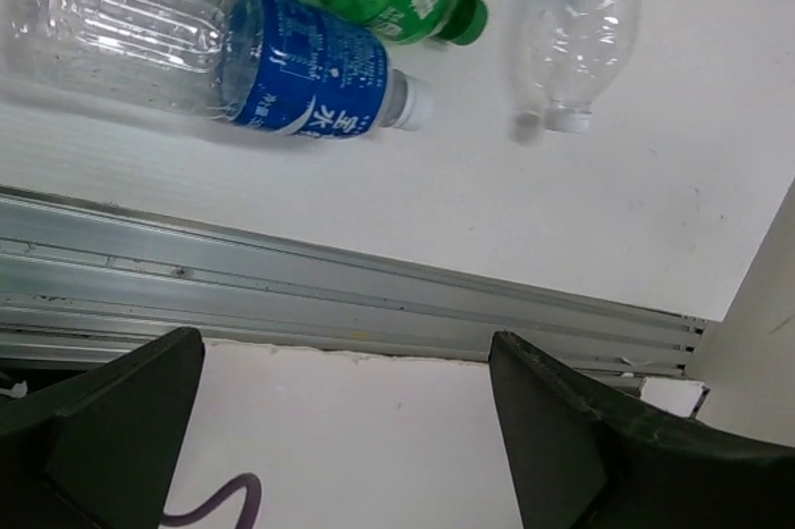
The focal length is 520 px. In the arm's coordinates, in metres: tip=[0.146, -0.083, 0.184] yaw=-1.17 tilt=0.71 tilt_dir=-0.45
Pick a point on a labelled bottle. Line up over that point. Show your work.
Labelled bottle: pixel (255, 58)
Spot straight below the gripper: (178, 195)
Offset right in the picture ≈ 0.029 m
Offset up in the picture ≈ 0.071 m
Picture right, in the arm's axes = (cos(yaw), sin(yaw)) = (cos(-1.17), sin(-1.17)) = (0.390, -0.921)
Picture up, in the arm's axes = (-sin(yaw), cos(yaw)) = (0.921, 0.390)
Move = offset right * picture right + offset up * picture up = 0.029 * (0.390, -0.921) + 0.071 * (0.921, 0.390) = (0.077, 0.001) m
New position = tip + move = (0.146, -0.083) + (0.077, 0.001) = (0.223, -0.082) m
Length of the move = sqrt(0.077^2 + 0.001^2) = 0.077 m
Already lined up (within 0.02 m)? 0.077 >= 0.02, so no
